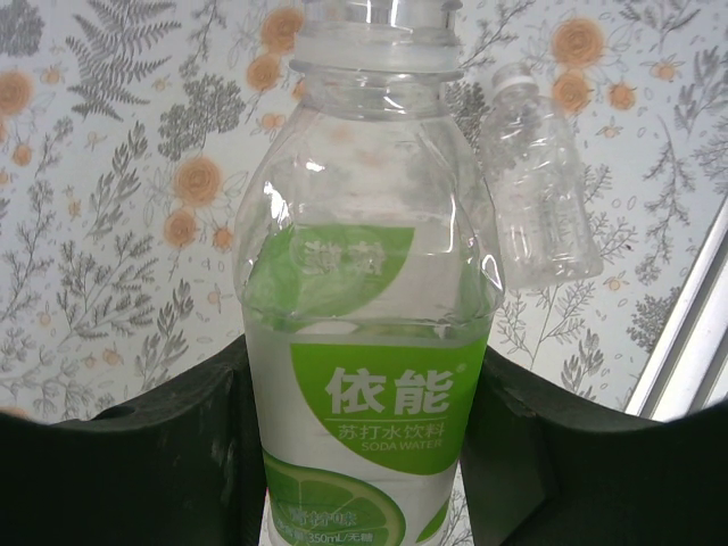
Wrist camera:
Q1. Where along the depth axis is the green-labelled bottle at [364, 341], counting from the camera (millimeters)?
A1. 86 millimeters

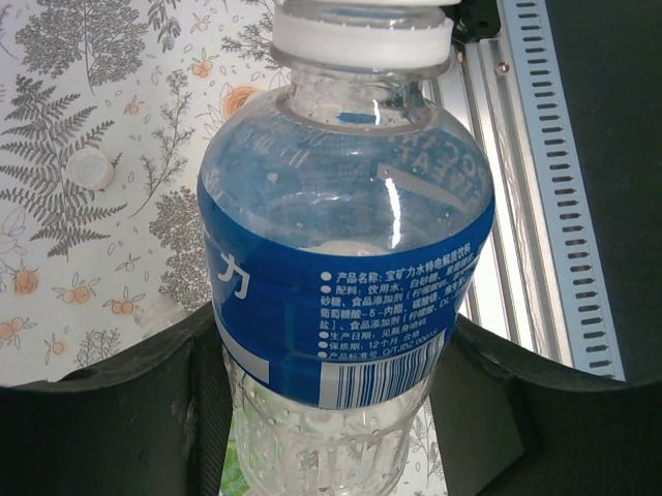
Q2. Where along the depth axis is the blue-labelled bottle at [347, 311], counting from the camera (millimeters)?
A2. 70 millimeters

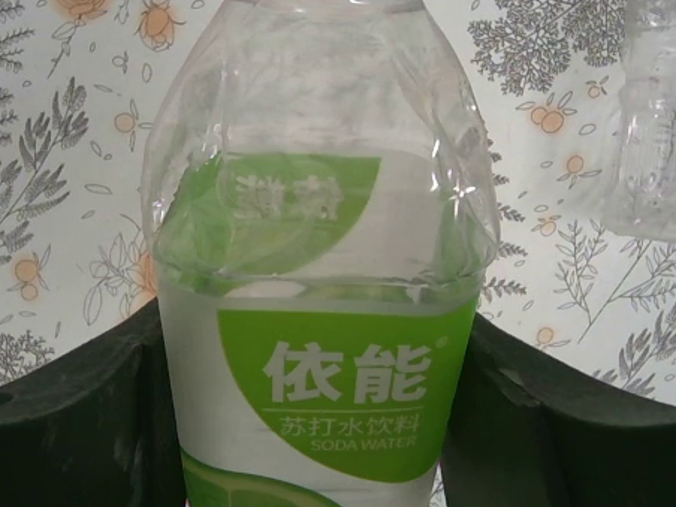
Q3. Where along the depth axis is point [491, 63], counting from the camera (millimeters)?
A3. 278 millimeters

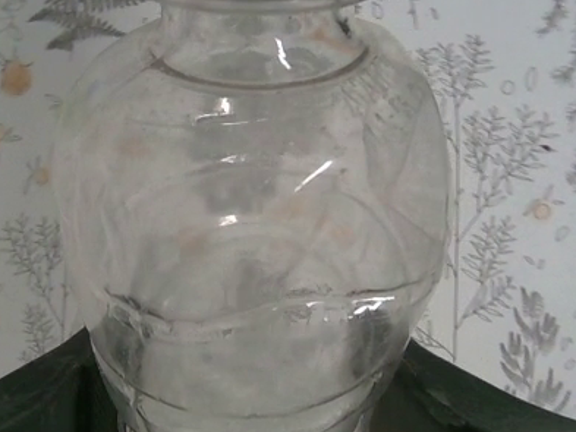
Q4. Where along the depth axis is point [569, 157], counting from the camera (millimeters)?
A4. 289 millimeters

